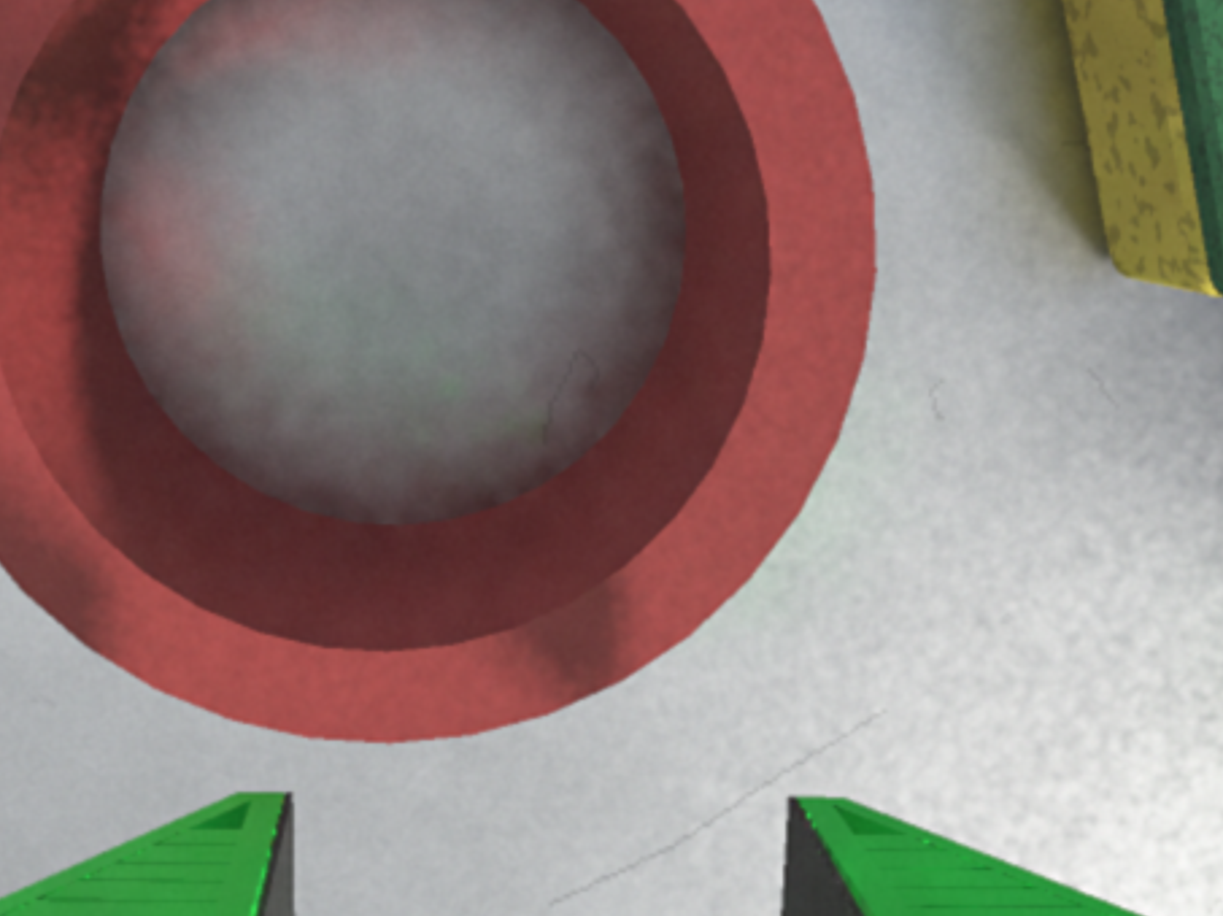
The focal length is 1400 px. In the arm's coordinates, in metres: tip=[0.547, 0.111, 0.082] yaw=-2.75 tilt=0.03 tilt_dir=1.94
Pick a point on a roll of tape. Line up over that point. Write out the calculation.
Roll of tape: at (241, 555)
Where the gripper would land: (506, 632)
Error right in the picture ≈ -0.033 m
Error up in the picture ≈ 0.020 m
Picture right, in the arm's axes = (cos(yaw), sin(yaw)) = (cos(-2.75), sin(-2.75)) = (-0.924, -0.382)
Picture up, in the arm's axes = (-sin(yaw), cos(yaw)) = (0.382, -0.924)
Move = error right · picture right + error up · picture up = -0.033 · (-0.924, -0.382) + 0.020 · (0.382, -0.924) = (0.038, -0.006) m
Target = tip + move = (0.547, 0.111) + (0.038, -0.006) = (0.585, 0.105) m
Distance to move = √(0.038² + (-0.006)²) = 0.038 m
Lined up before the move (within 0.02 m)? 0.038 ≥ 0.02, so no
